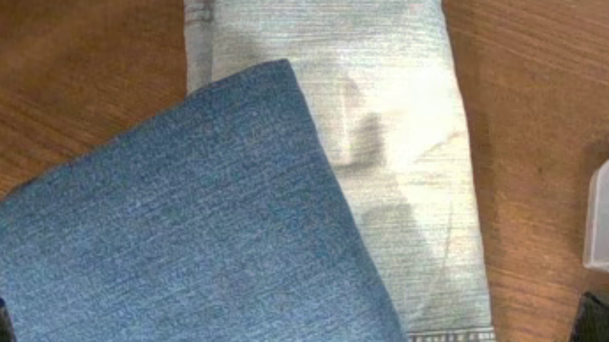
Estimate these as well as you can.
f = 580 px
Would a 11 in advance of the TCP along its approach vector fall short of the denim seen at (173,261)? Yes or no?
No.
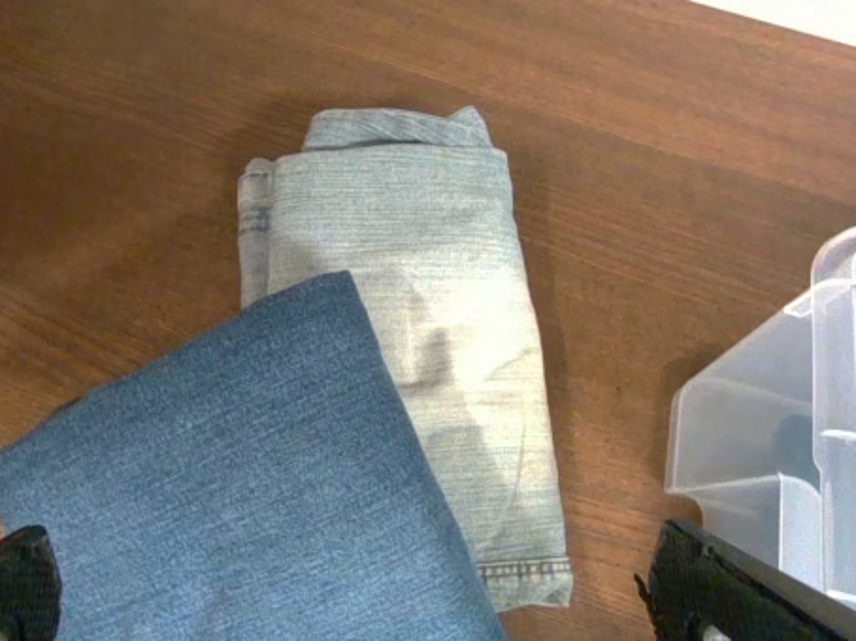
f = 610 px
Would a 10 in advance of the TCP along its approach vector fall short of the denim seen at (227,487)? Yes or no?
No.
